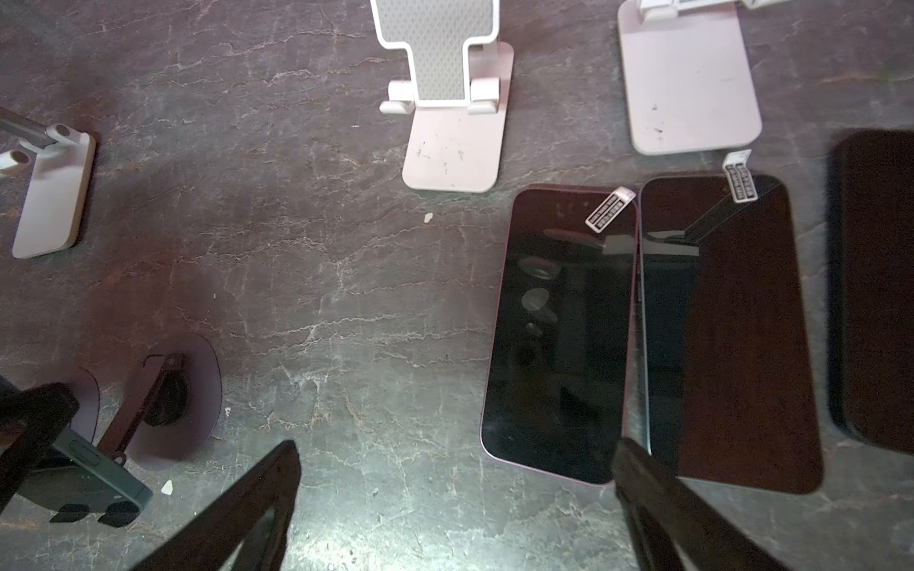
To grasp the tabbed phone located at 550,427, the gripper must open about 6.9 cm.
